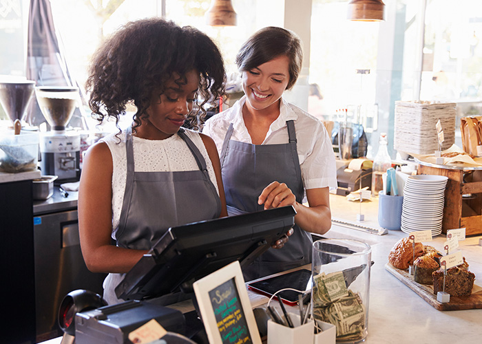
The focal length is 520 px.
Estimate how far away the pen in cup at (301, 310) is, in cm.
122.8
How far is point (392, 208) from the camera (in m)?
2.75
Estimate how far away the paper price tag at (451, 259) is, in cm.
175.3
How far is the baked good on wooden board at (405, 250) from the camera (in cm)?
205.1
